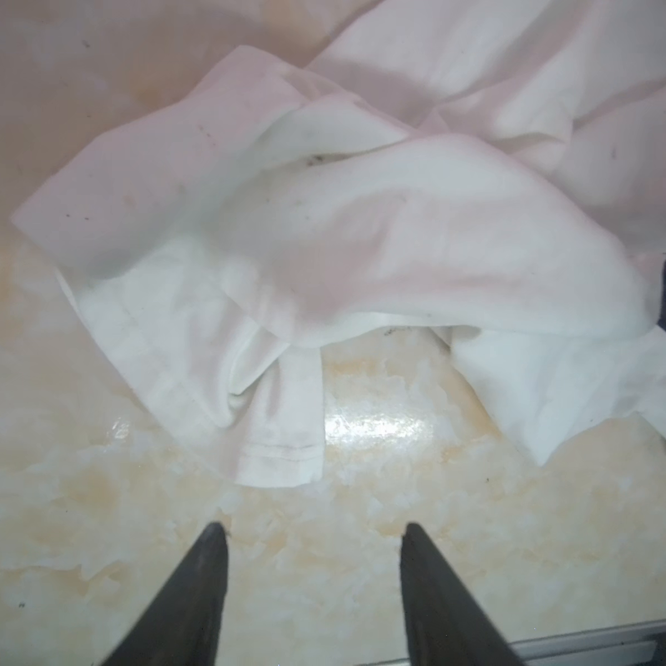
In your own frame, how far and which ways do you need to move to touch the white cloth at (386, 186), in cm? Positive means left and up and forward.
-3.2, 7.0, 9.9

